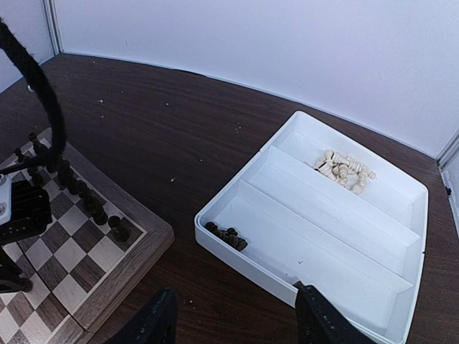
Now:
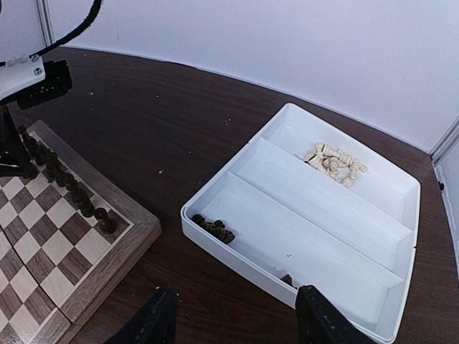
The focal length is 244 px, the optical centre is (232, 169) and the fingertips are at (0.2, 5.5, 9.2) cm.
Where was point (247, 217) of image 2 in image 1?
[259, 224]
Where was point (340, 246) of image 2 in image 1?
[350, 253]
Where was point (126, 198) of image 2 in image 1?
[139, 206]
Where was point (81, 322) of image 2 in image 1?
[94, 329]
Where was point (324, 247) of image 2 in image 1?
[335, 254]
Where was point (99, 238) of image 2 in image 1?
[112, 246]
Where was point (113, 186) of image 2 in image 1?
[126, 194]
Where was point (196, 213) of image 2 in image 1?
[208, 221]
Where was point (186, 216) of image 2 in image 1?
[200, 224]
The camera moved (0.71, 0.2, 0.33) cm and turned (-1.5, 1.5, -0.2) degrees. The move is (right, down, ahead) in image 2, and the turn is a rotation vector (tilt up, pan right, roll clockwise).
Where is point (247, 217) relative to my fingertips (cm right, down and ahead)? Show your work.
In image 1: (259, 224)
Lens distortion: small
Corrected for the turn = (259, 224) rotated by (1.5, -1.5, 0.2) degrees = (252, 217)
Shift in x = 252 - 247 = 5 px, too small to triangulate
Depth by eye ≈ 28.7 cm
Right of the camera = (x - centre x) · depth / focal length = (247 - 232) · 28.7 / 244 = 1.8 cm
Down from the camera = (y - centre y) · depth / focal length = (217 - 169) · 28.7 / 244 = 5.6 cm
From the fingertips = (right, down, depth) - fingertips = (1.8, 5.6, 28.7) - (0.2, 5.5, 9.2) = (1.6, 0.1, 19.5) cm
Between the fingers? no
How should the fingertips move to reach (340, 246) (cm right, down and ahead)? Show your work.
In image 1: (350, 253)
Lens distortion: too large to triangulate
Depth by eye ≈ 25.4 cm
Right of the camera ≈ 12.4 cm
Down from the camera ≈ 8.9 cm
From the fingertips = (right, down, depth) - fingertips = (12.4, 8.9, 25.4) - (0.2, 5.5, 9.2) = (12.2, 3.4, 16.2) cm
Between the fingers? no
